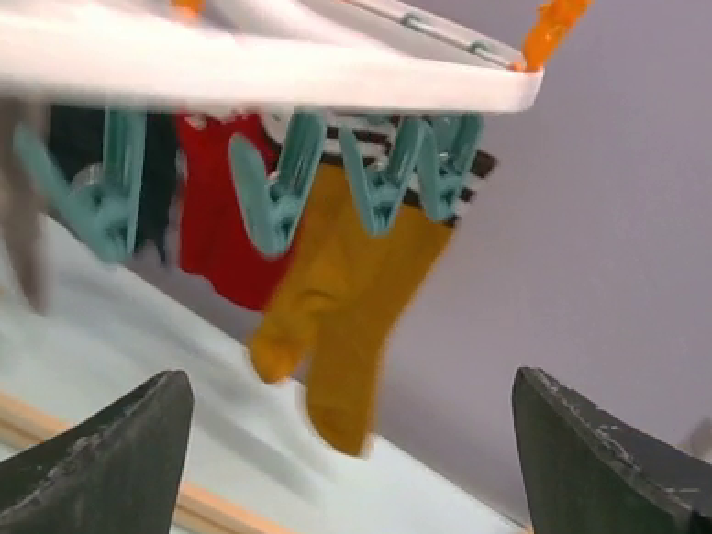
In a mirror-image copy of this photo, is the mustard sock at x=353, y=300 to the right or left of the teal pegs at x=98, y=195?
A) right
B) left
B) left
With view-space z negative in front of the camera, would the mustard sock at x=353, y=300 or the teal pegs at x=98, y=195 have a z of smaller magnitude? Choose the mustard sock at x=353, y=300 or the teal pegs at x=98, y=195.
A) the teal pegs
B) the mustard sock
A) the teal pegs
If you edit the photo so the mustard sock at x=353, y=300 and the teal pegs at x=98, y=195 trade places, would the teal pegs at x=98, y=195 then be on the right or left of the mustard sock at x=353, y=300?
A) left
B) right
B) right
